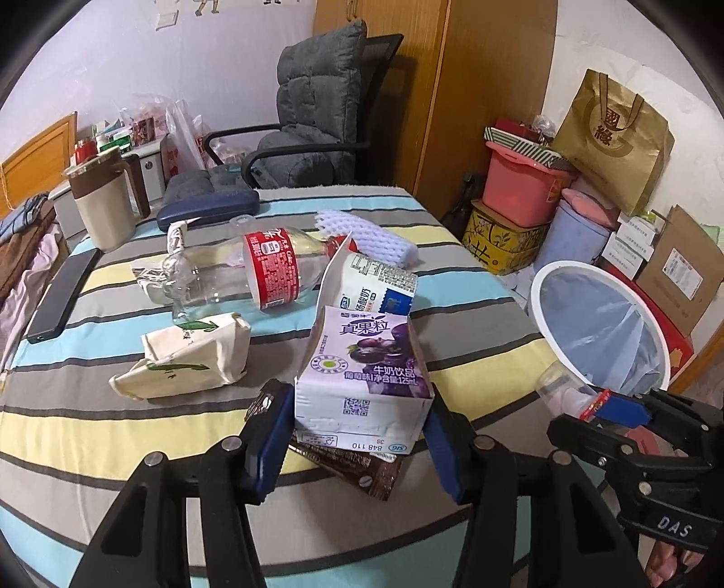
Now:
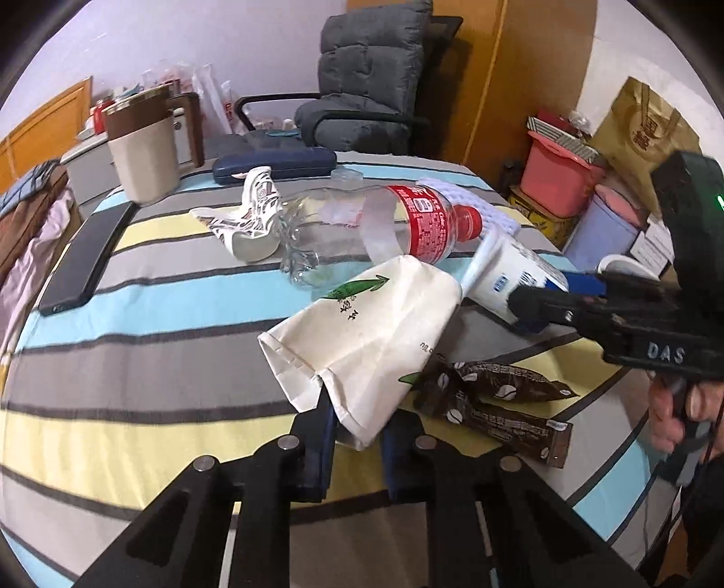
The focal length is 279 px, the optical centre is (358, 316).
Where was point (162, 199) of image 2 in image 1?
[119, 246]
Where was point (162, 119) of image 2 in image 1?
[113, 179]
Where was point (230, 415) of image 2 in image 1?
[130, 415]
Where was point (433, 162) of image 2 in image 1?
[364, 188]
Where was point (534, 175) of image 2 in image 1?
[495, 186]
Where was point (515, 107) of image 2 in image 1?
[472, 119]
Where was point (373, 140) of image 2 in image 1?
[316, 171]
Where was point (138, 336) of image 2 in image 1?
[88, 360]
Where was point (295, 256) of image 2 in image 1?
[176, 302]
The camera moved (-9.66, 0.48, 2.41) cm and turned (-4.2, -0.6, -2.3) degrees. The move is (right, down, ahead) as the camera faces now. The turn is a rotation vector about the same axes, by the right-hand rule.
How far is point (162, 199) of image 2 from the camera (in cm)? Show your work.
In image 1: (119, 246)
Lens distortion: too large to triangulate
Depth ≈ 24.0 cm
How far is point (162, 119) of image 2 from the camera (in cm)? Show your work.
In image 1: (113, 179)
Lens distortion: too large to triangulate
Depth ≈ 17.7 cm
